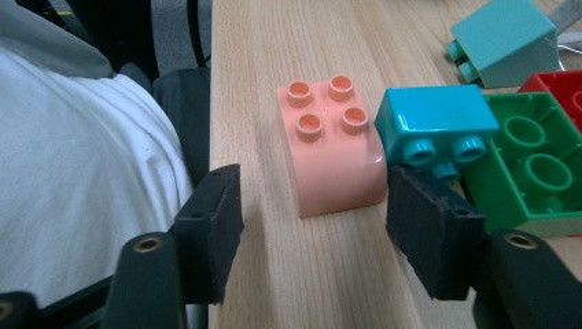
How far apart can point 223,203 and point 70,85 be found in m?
0.184

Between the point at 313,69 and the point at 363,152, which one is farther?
the point at 313,69

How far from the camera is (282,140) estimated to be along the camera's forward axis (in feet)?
0.415

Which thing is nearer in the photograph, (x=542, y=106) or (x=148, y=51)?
(x=542, y=106)

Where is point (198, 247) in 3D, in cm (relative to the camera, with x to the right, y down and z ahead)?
(-2.0, 1.8, 6.5)

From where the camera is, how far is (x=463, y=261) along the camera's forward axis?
65mm

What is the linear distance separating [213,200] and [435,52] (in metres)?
0.143

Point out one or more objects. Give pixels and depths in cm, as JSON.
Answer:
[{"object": "pink brick", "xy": [332, 147], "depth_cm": 10.1}]

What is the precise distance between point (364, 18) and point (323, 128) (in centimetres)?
10.2

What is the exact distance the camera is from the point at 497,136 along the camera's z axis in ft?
0.337

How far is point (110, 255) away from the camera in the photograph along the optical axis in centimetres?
11.6

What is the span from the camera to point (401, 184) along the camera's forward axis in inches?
3.26

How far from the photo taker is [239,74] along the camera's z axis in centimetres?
14.7

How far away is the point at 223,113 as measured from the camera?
0.135 meters

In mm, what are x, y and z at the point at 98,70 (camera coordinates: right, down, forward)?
(-182, -89, 280)

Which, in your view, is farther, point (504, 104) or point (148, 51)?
point (148, 51)

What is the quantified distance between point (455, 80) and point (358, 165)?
85 millimetres

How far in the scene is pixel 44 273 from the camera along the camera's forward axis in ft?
0.323
